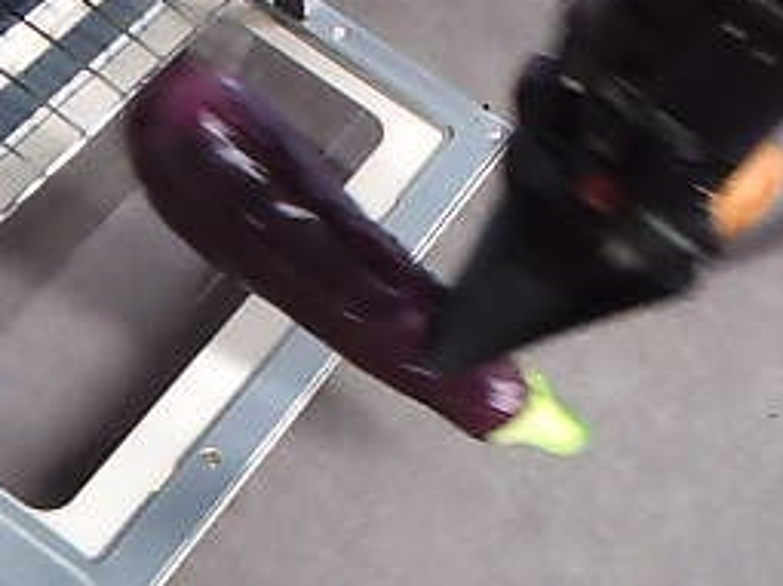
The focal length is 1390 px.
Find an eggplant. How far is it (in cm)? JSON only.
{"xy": [234, 179], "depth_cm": 37.7}
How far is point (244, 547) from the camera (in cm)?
50.4
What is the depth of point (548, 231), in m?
0.36
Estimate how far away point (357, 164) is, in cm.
59.2
